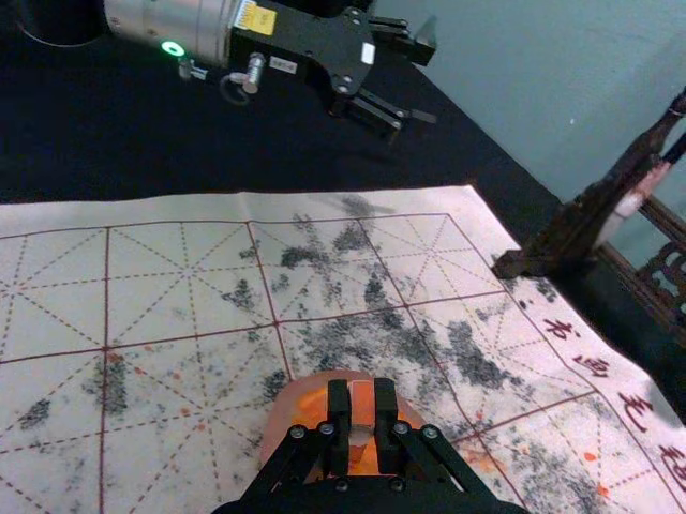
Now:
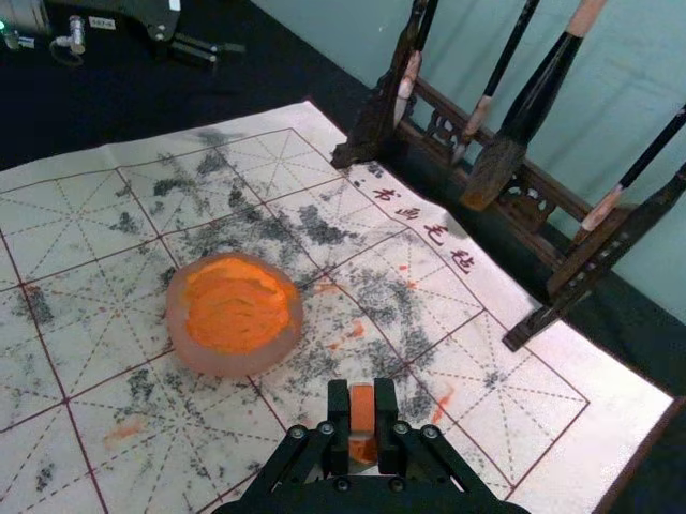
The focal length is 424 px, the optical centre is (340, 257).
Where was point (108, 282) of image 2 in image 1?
[202, 372]
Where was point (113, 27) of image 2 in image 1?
[293, 71]
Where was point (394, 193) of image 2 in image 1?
[572, 330]
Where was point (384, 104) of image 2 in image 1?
[585, 216]
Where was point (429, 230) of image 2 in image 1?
[626, 403]
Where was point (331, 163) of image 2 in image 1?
[493, 269]
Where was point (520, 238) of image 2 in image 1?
out of view
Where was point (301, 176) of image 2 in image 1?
[455, 278]
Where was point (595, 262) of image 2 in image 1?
out of view
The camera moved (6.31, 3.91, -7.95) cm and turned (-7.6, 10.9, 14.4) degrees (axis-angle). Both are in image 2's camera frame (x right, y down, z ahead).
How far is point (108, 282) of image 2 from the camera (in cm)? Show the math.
Match in image 1: (202, 372)
Lens distortion: small
With the camera's turn undone = (202, 372) rotated by (7.6, -10.9, -14.4) degrees = (142, 362)
Parallax in y = 362 - 282 = 80 px
Pixels from centre = 362 - 257 = 105 px
Depth = (focal length * move down - pixels from centre * move ahead) / parallax = (424 * 3.91 - 105 * (-7.95)) / 80 = (1657.84 - (-834.75)) / 80 = 2492.59 / 80 = 31.2 cm
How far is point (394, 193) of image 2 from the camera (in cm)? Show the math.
Match in image 1: (572, 330)
Lens distortion: small
With the camera's turn undone = (572, 330) rotated by (7.6, -10.9, -14.4) degrees = (479, 225)
Parallax in x = 479 - 394 = 85 px
Pixels from centre = 479 - 340 = 139 px
Depth = (focal length * move right - pixels from centre * move ahead) / parallax = (424 * 6.31 - 139 * (-7.95)) / 85 = (2675.44 - (-1105.05)) / 85 = 3780.49 / 85 = 44.5 cm
